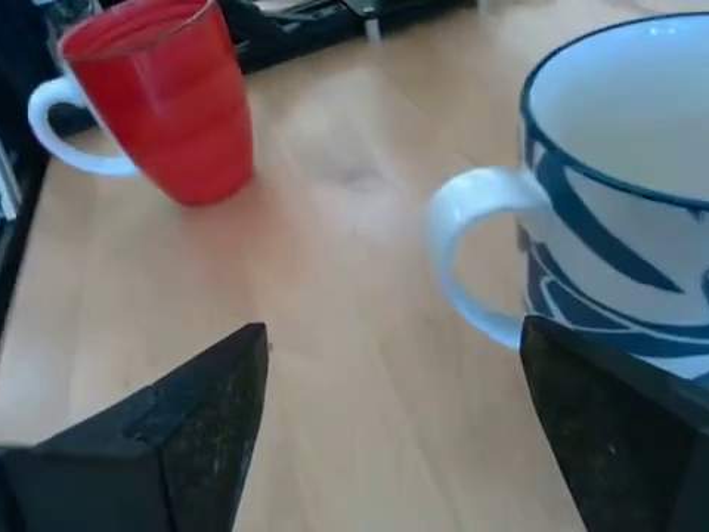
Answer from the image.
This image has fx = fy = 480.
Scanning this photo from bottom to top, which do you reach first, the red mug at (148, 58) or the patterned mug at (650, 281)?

the patterned mug

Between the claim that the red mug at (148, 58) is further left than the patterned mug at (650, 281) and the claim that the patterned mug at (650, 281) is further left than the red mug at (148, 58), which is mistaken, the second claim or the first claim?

the second claim

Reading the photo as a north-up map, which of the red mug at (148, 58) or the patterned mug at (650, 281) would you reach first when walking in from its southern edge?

the patterned mug

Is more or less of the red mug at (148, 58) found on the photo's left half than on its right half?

more

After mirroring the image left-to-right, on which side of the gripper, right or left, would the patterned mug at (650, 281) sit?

left

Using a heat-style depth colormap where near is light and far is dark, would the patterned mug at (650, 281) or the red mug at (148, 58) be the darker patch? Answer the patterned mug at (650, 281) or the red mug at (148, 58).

the red mug

